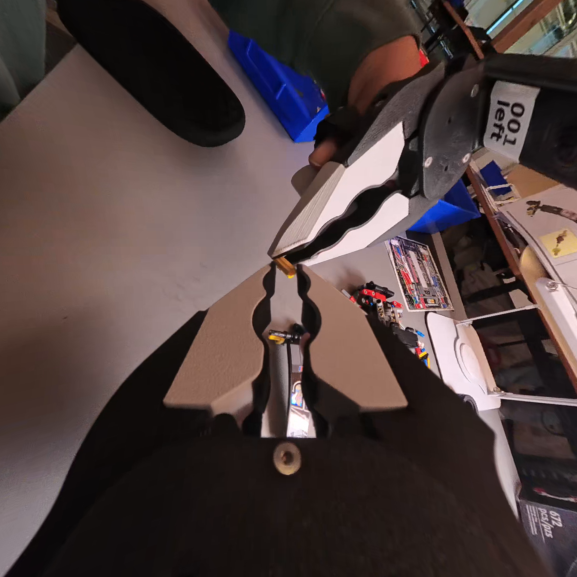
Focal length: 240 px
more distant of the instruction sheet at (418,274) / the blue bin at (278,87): instruction sheet
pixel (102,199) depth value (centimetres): 19.2
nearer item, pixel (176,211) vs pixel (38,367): pixel (38,367)
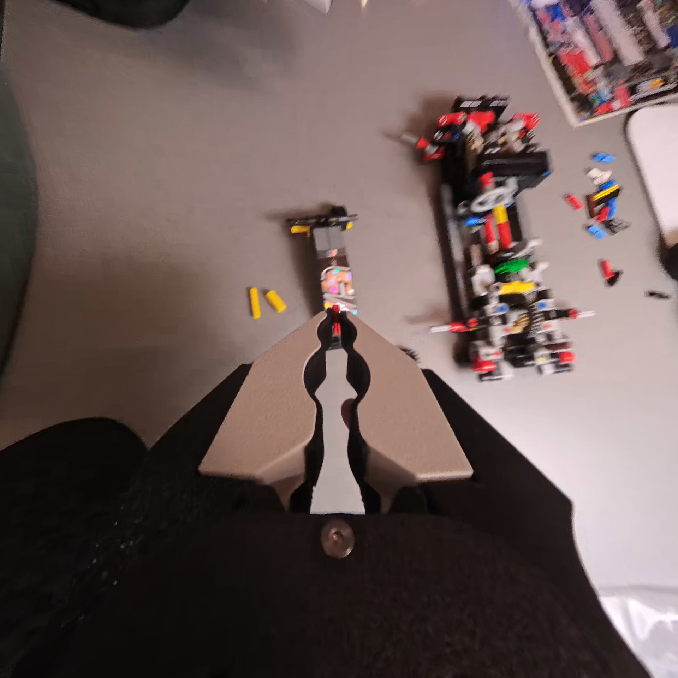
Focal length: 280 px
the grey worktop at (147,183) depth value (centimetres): 22.8
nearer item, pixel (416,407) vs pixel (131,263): pixel (416,407)
